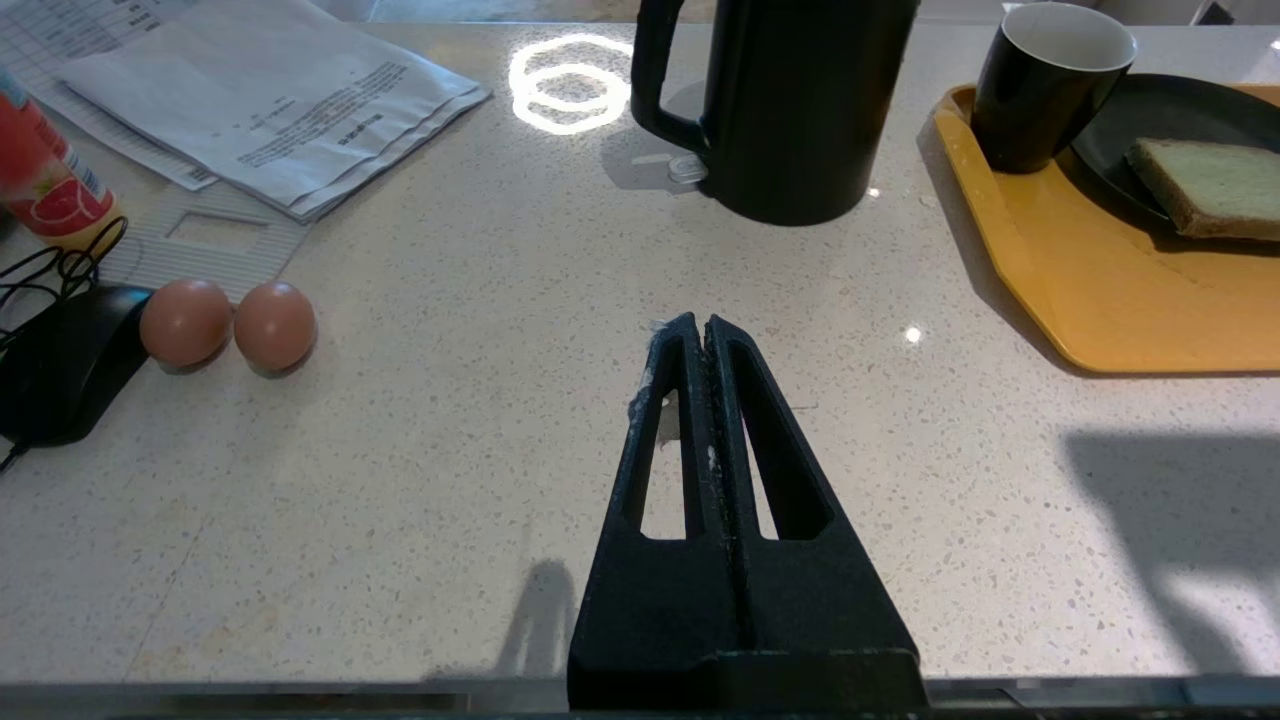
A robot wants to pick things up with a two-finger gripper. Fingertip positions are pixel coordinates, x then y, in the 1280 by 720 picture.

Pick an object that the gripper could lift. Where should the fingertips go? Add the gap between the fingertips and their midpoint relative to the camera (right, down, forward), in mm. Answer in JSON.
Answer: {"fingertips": [[231, 342], [337, 335]], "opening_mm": 66, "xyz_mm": [-225, -19, 409]}

